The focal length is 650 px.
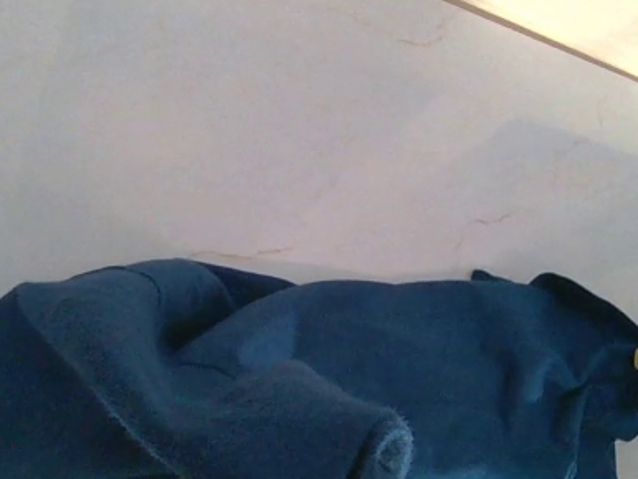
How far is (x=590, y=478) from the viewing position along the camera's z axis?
449mm

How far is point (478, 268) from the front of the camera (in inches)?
20.30

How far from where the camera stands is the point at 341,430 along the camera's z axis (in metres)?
0.080

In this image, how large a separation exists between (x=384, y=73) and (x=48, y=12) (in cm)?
26.1

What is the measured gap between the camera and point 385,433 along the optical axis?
7.8cm

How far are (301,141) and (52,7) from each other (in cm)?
18.1

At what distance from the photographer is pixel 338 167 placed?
1.562 ft

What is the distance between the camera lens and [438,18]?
611 millimetres

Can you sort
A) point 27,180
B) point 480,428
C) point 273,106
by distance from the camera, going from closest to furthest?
point 27,180, point 480,428, point 273,106

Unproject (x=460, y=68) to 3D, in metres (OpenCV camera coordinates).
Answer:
(0.127, -0.154, 0.600)

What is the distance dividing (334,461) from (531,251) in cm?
51.4

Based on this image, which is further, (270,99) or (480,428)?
(270,99)

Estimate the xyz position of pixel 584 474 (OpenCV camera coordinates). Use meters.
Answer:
(0.184, 0.164, 0.445)

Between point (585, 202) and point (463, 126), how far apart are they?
15.5cm

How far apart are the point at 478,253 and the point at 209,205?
0.751 ft

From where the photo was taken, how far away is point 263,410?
0.091 metres

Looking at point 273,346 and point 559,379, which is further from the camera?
point 559,379

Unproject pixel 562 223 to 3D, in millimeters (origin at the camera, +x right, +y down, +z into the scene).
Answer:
(221, -14, 596)

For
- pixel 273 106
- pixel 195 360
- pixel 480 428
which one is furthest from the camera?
pixel 273 106

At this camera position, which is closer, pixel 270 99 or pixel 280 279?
pixel 280 279

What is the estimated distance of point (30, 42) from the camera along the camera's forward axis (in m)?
0.385

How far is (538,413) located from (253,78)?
0.996 ft

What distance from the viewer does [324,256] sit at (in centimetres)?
44.1
